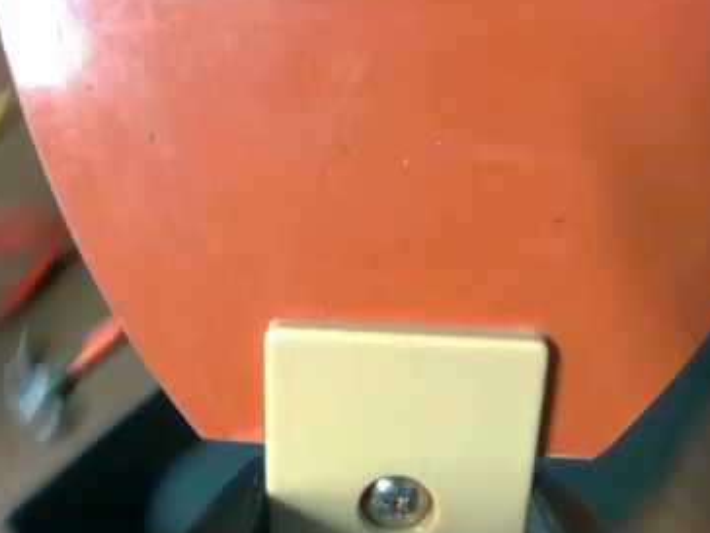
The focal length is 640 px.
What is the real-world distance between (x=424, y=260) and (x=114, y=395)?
386mm

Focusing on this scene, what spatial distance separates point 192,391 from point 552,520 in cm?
4.6

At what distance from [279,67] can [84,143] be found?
23 mm

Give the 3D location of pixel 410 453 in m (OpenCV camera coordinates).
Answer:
(0.007, 0.023, 0.076)

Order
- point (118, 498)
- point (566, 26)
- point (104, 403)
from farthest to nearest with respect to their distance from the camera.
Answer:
1. point (104, 403)
2. point (118, 498)
3. point (566, 26)

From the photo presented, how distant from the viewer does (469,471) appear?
7.6cm

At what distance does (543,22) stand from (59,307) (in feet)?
1.467

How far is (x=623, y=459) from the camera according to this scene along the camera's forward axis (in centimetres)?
36.6

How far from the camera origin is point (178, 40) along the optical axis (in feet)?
0.217

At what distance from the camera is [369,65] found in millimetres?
65

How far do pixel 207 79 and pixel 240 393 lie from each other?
1.47 inches

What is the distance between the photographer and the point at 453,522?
7.8 cm

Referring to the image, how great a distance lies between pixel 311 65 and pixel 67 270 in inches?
17.47

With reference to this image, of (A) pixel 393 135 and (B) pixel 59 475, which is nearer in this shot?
(A) pixel 393 135

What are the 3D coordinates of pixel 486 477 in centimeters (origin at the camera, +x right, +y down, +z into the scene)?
(1.6, 2.6, 7.6)

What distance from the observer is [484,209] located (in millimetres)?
68

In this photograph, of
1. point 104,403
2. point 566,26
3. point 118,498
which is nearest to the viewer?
point 566,26

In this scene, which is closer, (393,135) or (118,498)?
(393,135)

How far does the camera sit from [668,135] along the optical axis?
0.211 feet

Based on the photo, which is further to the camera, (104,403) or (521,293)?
(104,403)

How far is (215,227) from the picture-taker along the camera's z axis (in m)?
0.072

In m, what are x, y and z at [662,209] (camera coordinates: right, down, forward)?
(0.033, -0.006, 0.067)

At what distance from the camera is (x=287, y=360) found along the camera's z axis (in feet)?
0.241
